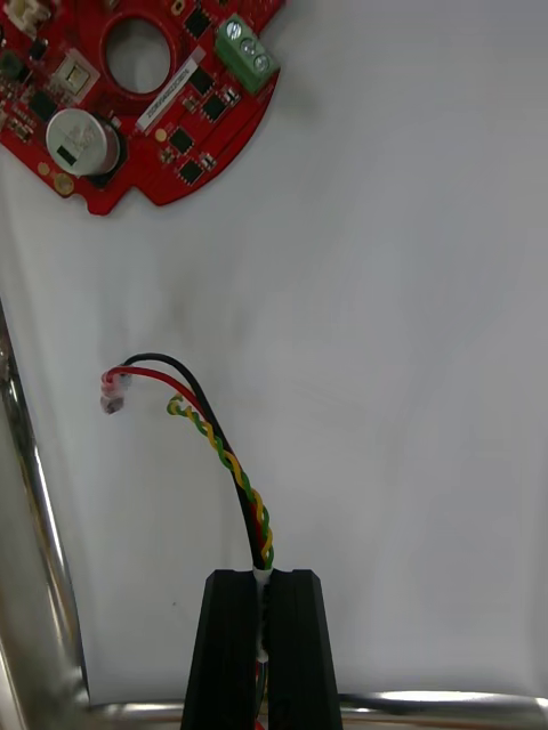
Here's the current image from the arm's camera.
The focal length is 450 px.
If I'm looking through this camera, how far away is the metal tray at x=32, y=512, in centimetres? 17.2 centimetres.
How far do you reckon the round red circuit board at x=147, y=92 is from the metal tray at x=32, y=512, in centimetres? 15.3 centimetres.
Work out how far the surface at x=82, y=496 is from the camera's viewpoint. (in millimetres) 175 millimetres.
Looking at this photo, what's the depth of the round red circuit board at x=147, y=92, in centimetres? 13.0 centimetres.
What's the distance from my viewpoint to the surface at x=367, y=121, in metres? 0.131 metres.
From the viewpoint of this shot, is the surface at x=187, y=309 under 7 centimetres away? Nope.
